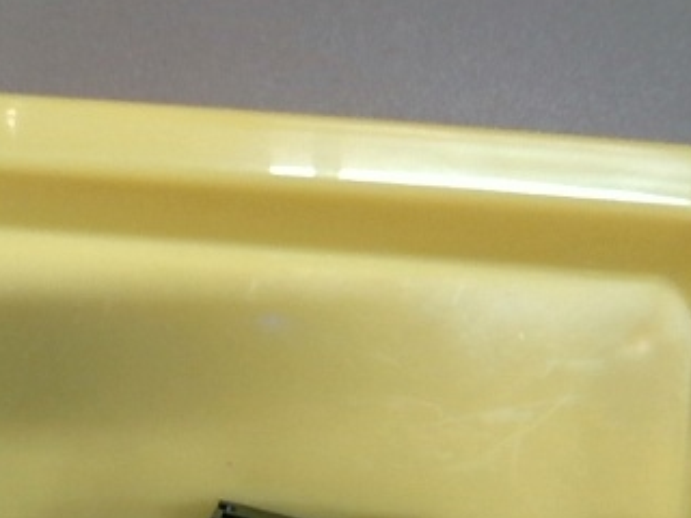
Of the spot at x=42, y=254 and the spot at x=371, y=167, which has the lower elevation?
The spot at x=42, y=254
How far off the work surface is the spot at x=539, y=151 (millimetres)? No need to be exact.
Roughly 33 millimeters
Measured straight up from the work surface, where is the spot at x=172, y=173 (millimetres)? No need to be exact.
Roughly 29 millimeters
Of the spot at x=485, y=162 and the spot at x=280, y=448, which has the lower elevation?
The spot at x=280, y=448
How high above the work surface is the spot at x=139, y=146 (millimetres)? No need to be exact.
Roughly 31 millimeters
